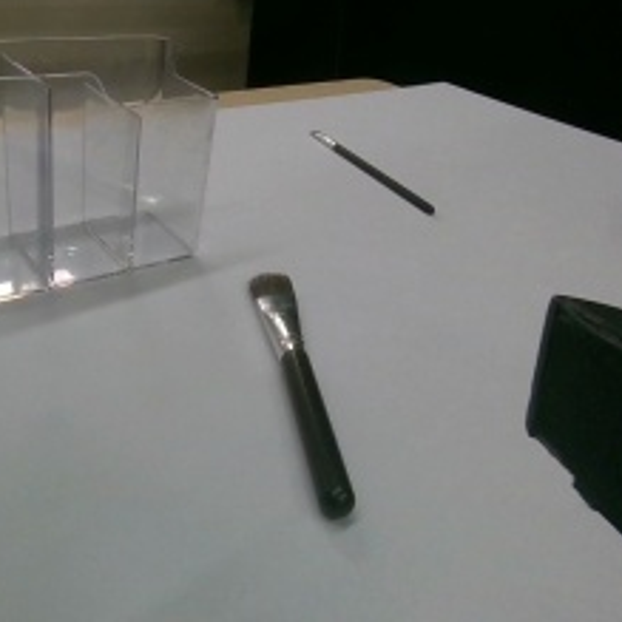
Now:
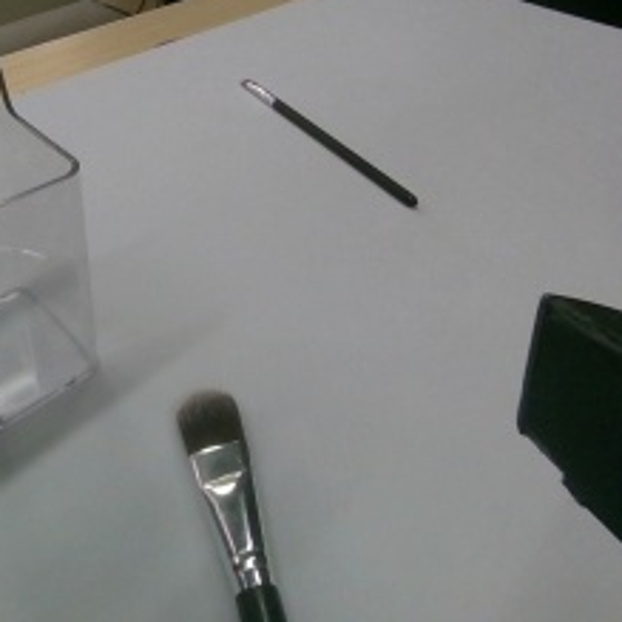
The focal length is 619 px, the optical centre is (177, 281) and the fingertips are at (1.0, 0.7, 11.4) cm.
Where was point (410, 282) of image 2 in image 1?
[423, 250]
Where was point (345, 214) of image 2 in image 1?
[379, 211]
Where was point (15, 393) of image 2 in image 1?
[140, 257]
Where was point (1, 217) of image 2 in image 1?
[161, 115]
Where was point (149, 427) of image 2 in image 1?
[229, 286]
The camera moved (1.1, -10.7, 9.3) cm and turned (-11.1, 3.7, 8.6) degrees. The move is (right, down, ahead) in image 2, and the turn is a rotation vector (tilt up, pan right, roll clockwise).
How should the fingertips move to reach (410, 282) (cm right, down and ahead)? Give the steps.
Same point in image 1: (423, 250)
Lens distortion: small
Corrected for the turn = (423, 250) rotated by (11.1, -3.7, -8.6) degrees = (369, 95)
Shift in y = 95 - 282 = -187 px
Pixels from centre = 95 - 281 = -186 px
Depth = (focal length × move down - pixels from centre × move ahead) / shift = (619 × (-10.7) - (-186) × 9.3) / (-187) = (-6623.3 - (-1729.8)) / (-187) = -4893.5 / (-187) = 26.2 cm
Right of the camera = (x - centre x) × depth / focal length = (410 - 177) × 26.2 / 619 = 9.9 cm
Down from the camera = (y - centre y) × depth / focal length = (282 - 281) × 26.2 / 619 = 0.0 cm
Offset = (right, down, depth) - fingertips = (9.9, 0.0, 26.2) - (1.0, 0.7, 11.4) = (8.9, -0.7, 14.8) cm
Between the fingers? no
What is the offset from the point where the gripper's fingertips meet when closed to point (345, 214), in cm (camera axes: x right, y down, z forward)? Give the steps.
Same point in image 1: (379, 211)
Lens distortion: small
Corrected for the turn = (379, 211) rotated by (11.1, -3.7, -8.6) degrees = (322, 60)
Shift in y = 60 - 214 = -154 px
Pixels from centre = 60 - 281 = -221 px
Depth = (focal length × move down - pixels from centre × move ahead) / shift = (619 × (-10.7) - (-221) × 9.3) / (-154) = (-6623.3 - (-2055.3)) / (-154) = -4568 / (-154) = 29.7 cm
Right of the camera = (x - centre x) × depth / focal length = (345 - 177) × 29.7 / 619 = 8.1 cm
Down from the camera = (y - centre y) × depth / focal length = (214 - 281) × 29.7 / 619 = -3.2 cm
Offset = (right, down, depth) - fingertips = (8.1, -3.2, 29.7) - (1.0, 0.7, 11.4) = (7.1, -3.9, 18.3) cm
Between the fingers? no
